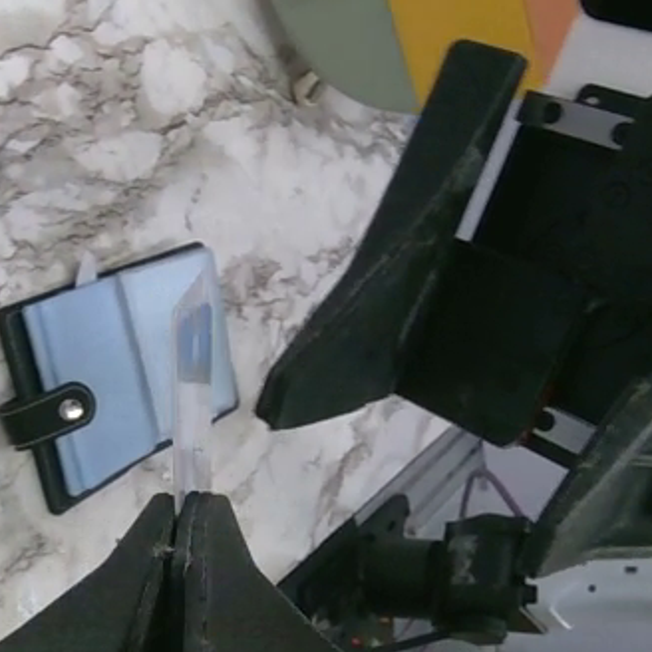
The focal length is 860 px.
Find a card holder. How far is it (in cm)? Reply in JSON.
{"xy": [84, 334], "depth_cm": 42.5}
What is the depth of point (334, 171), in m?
0.69
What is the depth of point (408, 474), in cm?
78.3
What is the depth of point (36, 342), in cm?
39.8
